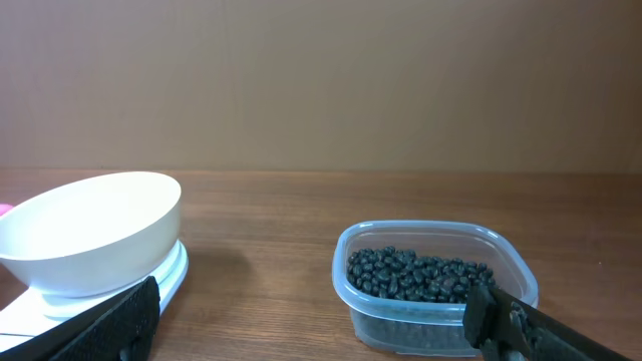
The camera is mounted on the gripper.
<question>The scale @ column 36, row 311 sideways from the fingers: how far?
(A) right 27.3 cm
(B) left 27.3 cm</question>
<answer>(B) left 27.3 cm</answer>
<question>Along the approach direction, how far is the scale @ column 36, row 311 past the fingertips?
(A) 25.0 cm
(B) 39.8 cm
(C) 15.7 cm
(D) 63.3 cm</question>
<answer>(C) 15.7 cm</answer>
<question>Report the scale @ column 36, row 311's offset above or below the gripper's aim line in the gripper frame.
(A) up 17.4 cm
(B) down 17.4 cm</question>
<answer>(B) down 17.4 cm</answer>
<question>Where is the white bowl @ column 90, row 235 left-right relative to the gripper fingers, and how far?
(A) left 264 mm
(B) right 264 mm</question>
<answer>(A) left 264 mm</answer>
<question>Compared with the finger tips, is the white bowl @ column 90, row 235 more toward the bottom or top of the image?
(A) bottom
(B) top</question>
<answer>(B) top</answer>
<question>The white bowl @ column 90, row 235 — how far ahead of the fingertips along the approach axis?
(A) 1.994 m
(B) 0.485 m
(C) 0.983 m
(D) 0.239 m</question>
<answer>(D) 0.239 m</answer>
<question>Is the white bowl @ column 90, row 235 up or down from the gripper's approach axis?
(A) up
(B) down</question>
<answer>(B) down</answer>
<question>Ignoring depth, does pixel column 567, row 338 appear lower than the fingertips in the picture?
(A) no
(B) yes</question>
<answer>(B) yes</answer>
